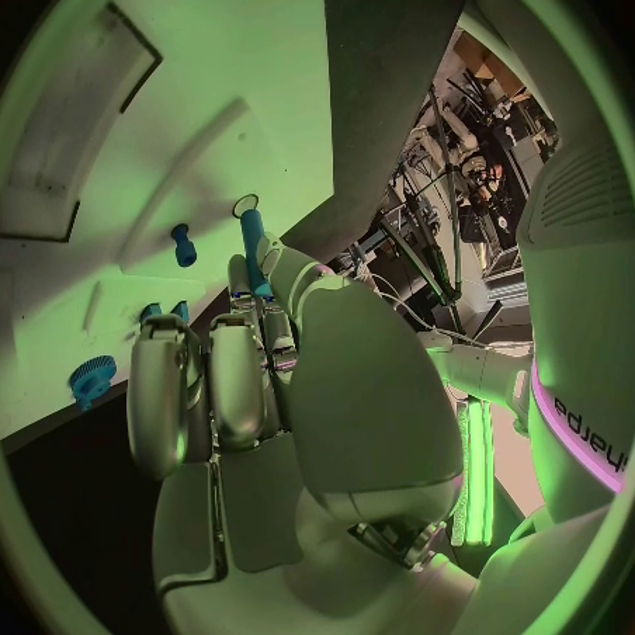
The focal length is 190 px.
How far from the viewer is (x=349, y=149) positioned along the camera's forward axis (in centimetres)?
15.8

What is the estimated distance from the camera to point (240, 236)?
0.525 feet

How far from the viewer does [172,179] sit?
6.9 cm

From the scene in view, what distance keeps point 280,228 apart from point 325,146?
9.2 cm

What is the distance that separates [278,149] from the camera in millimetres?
107

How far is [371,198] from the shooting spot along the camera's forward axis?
0.329 meters

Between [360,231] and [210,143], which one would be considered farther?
[360,231]

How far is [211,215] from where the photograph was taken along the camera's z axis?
0.111m

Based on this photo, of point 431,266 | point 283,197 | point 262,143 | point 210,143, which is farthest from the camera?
point 431,266

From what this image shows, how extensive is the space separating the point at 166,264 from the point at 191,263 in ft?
0.116

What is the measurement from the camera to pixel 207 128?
63 mm

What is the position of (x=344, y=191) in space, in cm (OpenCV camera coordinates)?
(3.8, -13.9, 23.9)

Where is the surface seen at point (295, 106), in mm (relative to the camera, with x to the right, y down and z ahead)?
(-12, -100, 85)

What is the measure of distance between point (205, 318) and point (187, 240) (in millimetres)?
207

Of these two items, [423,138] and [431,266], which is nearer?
[431,266]

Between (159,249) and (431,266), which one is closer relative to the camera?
(159,249)

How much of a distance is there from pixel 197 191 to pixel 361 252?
4.073 ft

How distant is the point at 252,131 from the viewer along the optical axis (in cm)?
8.1

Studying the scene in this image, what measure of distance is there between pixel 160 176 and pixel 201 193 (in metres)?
0.027

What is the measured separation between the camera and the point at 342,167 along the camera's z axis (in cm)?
18.1

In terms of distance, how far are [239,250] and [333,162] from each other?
118 mm

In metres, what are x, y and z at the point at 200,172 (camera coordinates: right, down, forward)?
(-0.062, -0.063, 0.078)

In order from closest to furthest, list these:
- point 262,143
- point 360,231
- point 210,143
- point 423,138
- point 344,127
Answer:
point 210,143
point 262,143
point 344,127
point 360,231
point 423,138
